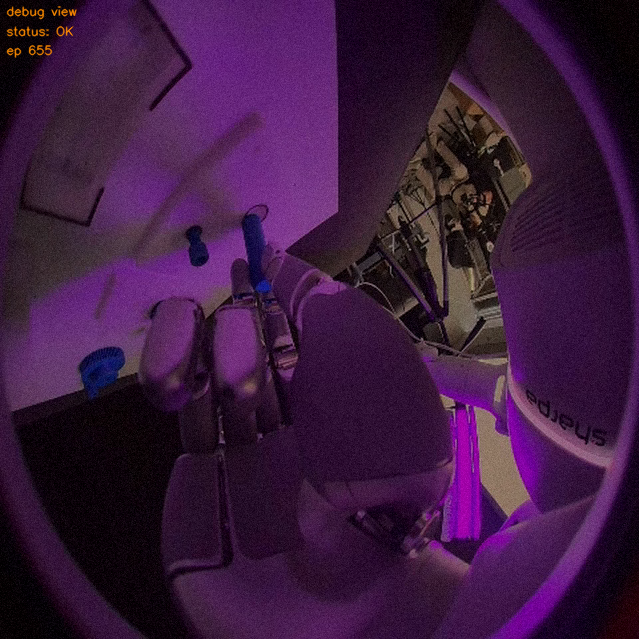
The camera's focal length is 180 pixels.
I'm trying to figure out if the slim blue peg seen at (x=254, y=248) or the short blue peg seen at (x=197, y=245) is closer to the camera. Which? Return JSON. {"estimate": "short blue peg"}
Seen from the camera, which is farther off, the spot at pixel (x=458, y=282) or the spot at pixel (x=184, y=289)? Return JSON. {"estimate": "spot at pixel (x=458, y=282)"}
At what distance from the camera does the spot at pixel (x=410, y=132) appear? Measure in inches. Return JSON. {"estimate_in": 5.6}
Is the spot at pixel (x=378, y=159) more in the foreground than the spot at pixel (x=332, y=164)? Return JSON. {"estimate": false}
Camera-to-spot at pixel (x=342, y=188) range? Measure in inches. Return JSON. {"estimate_in": 7.4}
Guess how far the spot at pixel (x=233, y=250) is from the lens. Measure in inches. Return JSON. {"estimate_in": 6.1}
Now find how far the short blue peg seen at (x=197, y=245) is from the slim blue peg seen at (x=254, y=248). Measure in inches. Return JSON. {"estimate_in": 1.6}
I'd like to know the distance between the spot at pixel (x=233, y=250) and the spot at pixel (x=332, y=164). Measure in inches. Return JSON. {"estimate_in": 4.4}
